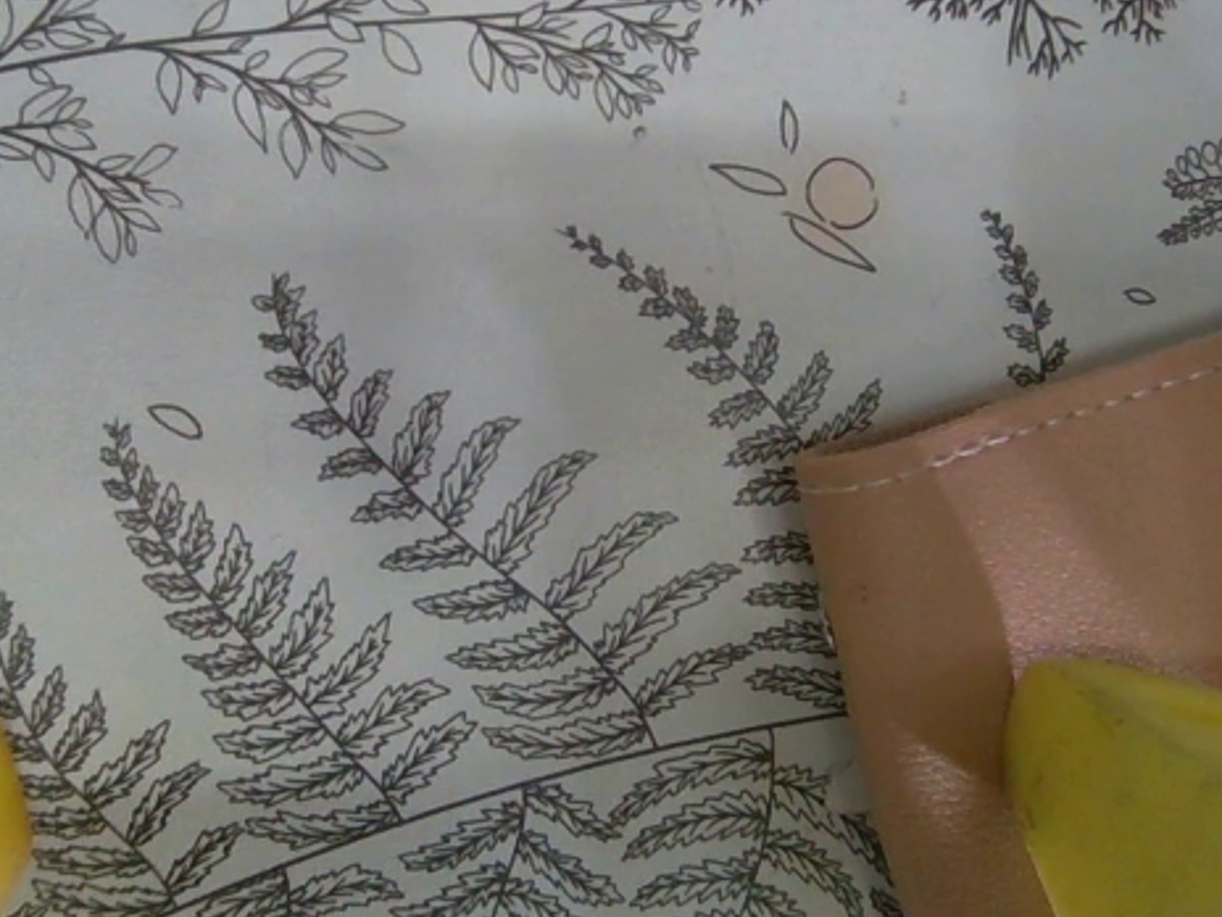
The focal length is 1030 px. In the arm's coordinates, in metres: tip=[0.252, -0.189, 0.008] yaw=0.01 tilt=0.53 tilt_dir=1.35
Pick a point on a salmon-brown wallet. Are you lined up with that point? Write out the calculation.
Salmon-brown wallet: pixel (1112, 512)
Going straight down, the gripper lands at: (491, 717)
Error right in the image ~ 0.057 m
Error up in the image ~ 0.017 m
Image right, in the arm's axes = (cos(yaw), sin(yaw)) = (cos(0.01), sin(0.01)) = (1.000, 0.010)
Image up, in the arm's axes = (-sin(yaw), cos(yaw)) = (-0.010, 1.000)
Move = error right * image right + error up * image up = 0.057 * (1.000, 0.010) + 0.017 * (-0.010, 1.000) = (0.057, 0.018) m
New position = tip + move = (0.252, -0.189) + (0.057, 0.018) = (0.309, -0.171) m
Distance to move = sqrt(0.057**2 + 0.018**2) = 0.060 m
Lined up (within 0.02 m)? 0.060 >= 0.02, so no
